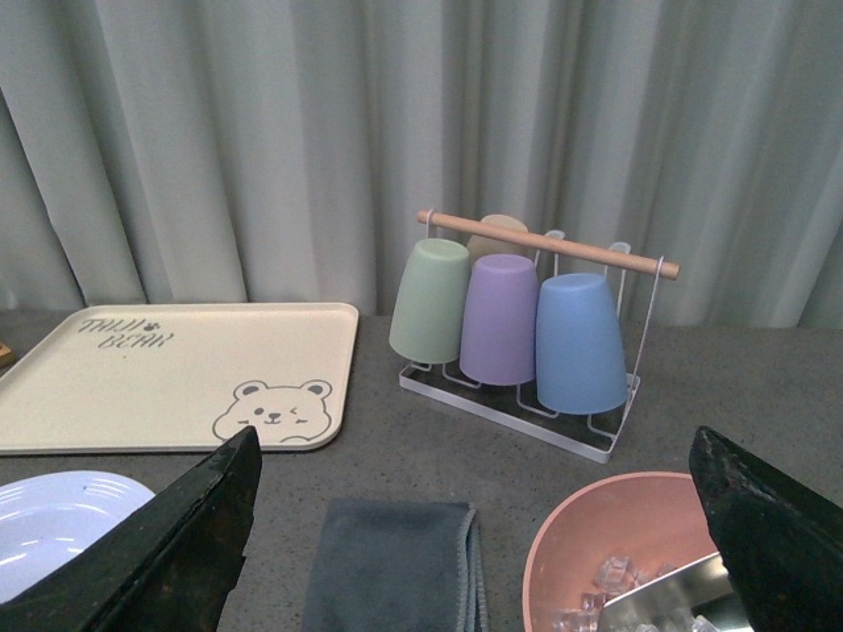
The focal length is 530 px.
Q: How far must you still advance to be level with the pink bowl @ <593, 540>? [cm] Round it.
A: 15 centimeters
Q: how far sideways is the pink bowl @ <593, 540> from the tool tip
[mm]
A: Right by 102 millimeters
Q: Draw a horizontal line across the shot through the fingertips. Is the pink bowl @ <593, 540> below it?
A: Yes
